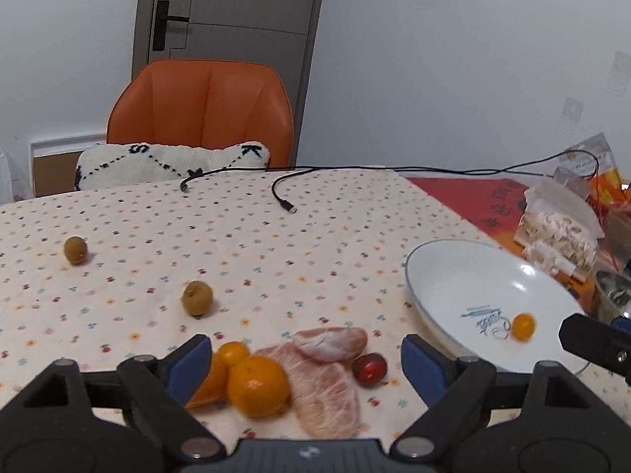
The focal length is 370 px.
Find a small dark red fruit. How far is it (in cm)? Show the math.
Location: (370, 367)
Edges: (353, 375), (386, 364)
Apparent span = √((386 - 353)² + (375 - 364)²) = 35 px
Physical span ≈ 2.4 cm
Depth = focal length · physical span / apparent span = 370 · 2.4 / 35 = 25.4 cm
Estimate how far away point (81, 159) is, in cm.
74.8
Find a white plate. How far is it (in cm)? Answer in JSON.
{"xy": [469, 289], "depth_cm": 36.6}
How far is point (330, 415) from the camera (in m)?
0.21
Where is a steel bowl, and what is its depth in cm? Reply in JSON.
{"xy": [619, 296], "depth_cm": 37.0}
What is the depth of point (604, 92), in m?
0.62
